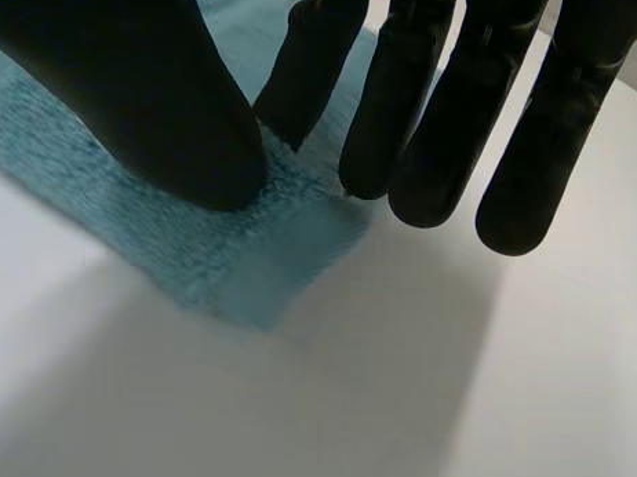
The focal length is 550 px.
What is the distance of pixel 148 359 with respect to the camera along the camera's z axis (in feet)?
0.369

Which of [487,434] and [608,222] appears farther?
[608,222]

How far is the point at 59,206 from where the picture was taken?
13.2 centimetres

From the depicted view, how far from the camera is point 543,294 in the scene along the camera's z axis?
7.66 inches

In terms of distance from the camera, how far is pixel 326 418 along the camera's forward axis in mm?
121

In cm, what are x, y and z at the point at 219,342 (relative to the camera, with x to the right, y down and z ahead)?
(-2.2, 2.3, 12.2)

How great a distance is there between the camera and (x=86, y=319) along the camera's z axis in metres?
0.113

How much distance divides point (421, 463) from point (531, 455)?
0.037 m

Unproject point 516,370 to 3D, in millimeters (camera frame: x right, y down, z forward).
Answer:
(59, 40, 160)

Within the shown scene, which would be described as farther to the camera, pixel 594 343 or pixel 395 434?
pixel 594 343

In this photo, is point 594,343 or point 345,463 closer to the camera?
point 345,463

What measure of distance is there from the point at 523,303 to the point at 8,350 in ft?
0.499

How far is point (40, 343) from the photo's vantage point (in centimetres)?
10.6

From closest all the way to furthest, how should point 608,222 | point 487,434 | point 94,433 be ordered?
point 94,433 < point 487,434 < point 608,222

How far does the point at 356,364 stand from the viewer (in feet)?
0.442

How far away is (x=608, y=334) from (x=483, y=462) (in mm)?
95

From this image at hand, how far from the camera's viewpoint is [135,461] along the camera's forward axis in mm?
100

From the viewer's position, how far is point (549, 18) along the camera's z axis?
1.799 ft

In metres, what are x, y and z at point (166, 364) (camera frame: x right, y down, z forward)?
(-0.031, 0.026, 0.113)

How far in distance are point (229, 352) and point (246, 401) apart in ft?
0.040

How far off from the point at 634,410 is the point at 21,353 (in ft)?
0.581

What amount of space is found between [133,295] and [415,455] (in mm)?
74

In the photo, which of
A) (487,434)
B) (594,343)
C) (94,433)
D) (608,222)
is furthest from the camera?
(608,222)
